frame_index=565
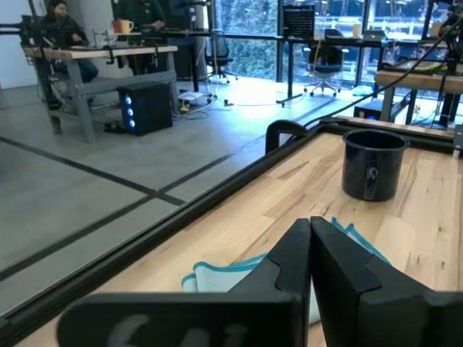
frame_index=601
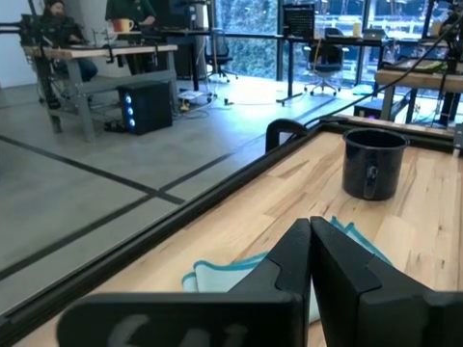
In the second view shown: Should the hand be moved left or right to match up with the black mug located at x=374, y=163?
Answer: right
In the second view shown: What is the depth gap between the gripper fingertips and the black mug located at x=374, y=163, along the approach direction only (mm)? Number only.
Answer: 350
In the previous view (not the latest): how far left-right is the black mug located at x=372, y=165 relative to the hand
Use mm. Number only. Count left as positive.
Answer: -130
